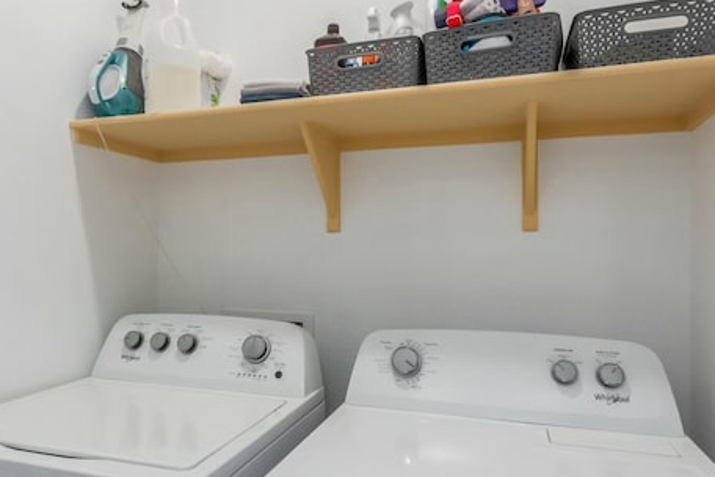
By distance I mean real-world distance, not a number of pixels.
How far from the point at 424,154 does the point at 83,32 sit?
974 mm

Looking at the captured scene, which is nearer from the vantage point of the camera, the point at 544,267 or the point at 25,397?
the point at 25,397

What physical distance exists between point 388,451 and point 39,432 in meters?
0.63

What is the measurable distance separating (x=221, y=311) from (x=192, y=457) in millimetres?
776

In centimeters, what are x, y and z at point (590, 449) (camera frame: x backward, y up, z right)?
(-91, -37, 41)

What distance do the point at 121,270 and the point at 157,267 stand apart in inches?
6.7

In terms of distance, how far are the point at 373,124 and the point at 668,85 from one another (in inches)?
24.6

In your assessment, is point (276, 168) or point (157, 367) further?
point (276, 168)

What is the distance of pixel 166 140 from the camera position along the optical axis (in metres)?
1.42

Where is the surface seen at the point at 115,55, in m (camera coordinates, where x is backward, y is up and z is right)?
(-1.27, 0.48, -0.63)

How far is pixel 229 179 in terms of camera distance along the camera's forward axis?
154cm

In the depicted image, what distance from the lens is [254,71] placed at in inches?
60.0

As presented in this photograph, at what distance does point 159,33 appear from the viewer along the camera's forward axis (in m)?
1.30

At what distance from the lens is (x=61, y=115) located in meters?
1.23

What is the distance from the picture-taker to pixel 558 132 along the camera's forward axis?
1.28 meters

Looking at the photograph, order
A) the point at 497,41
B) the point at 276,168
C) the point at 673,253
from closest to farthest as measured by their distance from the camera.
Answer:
the point at 497,41, the point at 673,253, the point at 276,168

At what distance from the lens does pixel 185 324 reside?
1287mm

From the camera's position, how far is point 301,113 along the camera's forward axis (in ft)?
3.82

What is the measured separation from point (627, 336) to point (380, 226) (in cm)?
67

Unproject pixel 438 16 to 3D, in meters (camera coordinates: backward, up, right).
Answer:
(-1.10, 0.49, 0.17)

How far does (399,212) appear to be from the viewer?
1.40 metres

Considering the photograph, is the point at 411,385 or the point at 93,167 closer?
the point at 411,385

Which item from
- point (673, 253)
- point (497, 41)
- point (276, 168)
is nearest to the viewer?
point (497, 41)
